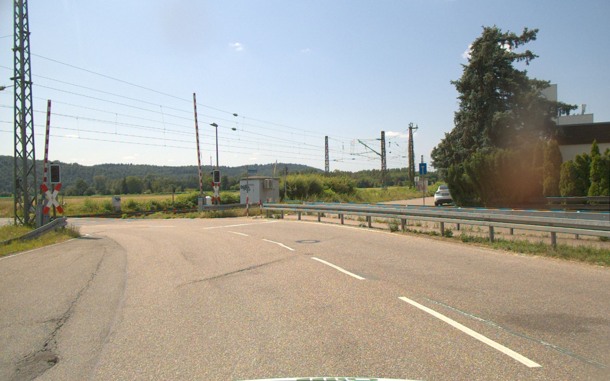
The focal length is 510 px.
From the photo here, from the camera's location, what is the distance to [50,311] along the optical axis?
658 centimetres

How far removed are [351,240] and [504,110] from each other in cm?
1833

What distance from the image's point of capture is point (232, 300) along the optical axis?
7.30 meters

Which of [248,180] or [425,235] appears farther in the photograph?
[248,180]

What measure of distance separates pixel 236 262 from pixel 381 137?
62.4m

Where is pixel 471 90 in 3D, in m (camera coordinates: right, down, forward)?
(9.53, -5.45, 30.18)

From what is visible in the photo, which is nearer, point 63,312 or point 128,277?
point 63,312

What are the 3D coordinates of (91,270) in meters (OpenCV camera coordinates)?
(-4.35, 1.59, 10.22)

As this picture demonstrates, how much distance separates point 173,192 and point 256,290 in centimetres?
4979

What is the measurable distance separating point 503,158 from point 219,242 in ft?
50.5

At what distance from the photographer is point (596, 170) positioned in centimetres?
2216

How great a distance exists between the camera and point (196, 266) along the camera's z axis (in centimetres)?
1054

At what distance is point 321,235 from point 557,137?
19.1 meters

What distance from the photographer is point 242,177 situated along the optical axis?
37.0m

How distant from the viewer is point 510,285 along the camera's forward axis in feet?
26.4

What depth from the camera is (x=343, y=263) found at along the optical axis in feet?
35.1

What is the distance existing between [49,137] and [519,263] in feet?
67.9

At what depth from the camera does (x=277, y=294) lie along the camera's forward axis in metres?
7.51

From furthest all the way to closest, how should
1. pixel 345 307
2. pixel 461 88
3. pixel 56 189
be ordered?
1. pixel 461 88
2. pixel 56 189
3. pixel 345 307

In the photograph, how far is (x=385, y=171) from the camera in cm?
7183

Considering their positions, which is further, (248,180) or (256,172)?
(248,180)

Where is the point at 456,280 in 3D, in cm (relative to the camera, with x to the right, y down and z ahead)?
(249, 150, 871)

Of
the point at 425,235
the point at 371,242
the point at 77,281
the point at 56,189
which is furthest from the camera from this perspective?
the point at 56,189
